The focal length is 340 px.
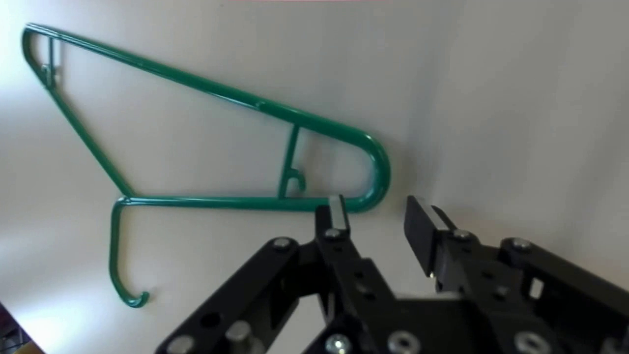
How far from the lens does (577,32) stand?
5.23 inches

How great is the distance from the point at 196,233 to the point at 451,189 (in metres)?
0.19

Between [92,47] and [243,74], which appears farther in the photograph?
[92,47]

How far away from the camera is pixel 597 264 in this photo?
14.0cm

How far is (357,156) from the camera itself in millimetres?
187

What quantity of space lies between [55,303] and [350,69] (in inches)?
18.72

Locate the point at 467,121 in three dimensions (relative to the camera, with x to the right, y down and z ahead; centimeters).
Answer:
(7.4, -2.6, 15.7)

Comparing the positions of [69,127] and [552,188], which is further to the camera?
[69,127]

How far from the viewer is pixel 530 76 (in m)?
0.14

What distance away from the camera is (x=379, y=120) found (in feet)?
0.58

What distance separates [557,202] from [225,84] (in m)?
0.20

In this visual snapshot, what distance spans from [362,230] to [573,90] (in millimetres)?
116

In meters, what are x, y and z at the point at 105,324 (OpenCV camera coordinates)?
(-0.222, 0.162, 0.368)

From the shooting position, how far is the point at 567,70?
5.35 inches

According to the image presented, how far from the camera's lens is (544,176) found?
0.14 metres

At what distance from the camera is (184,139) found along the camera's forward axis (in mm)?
258

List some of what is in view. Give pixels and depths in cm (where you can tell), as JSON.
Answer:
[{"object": "white table", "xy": [516, 98], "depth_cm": 14.6}, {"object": "green plastic hanger", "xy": [212, 87]}]

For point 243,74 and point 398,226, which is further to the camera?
point 243,74
